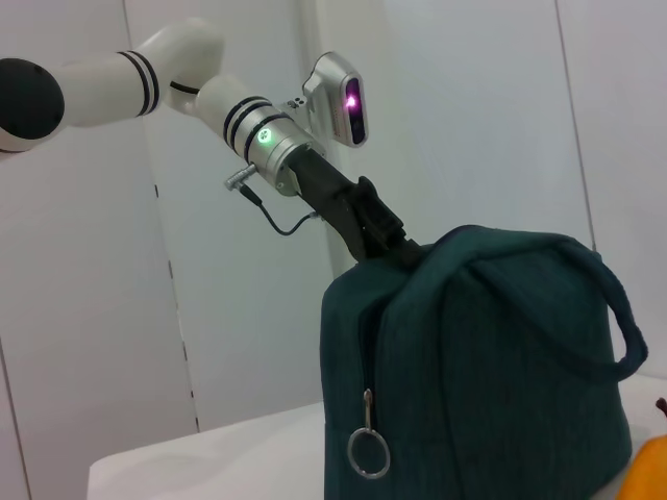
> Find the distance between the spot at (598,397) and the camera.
Maybe 0.43 m.
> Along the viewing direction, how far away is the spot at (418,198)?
It's about 1.01 m away.
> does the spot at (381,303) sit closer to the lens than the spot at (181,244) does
yep
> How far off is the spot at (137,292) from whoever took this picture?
Depth: 1.50 m.
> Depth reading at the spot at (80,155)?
Its depth is about 1.44 m.
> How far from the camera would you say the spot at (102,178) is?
Looks like 1.46 m.
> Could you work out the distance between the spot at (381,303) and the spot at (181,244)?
Close to 1.16 m.
